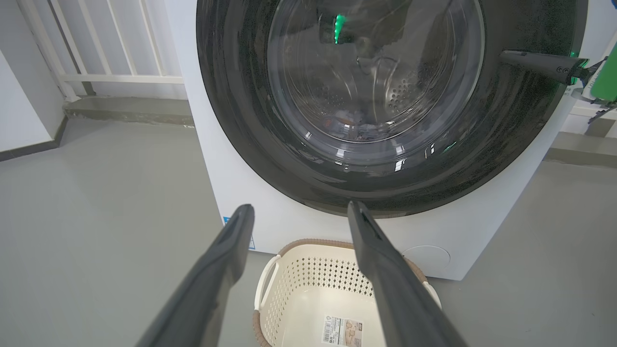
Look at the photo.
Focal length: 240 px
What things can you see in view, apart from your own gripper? Washing machine, basket, white railing, grey floor
Which one's nearer, the point @ <359, 129> or the point @ <126, 108>? The point @ <359, 129> is closest.
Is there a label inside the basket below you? Yes, there is one.
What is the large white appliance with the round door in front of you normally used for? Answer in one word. Laundry
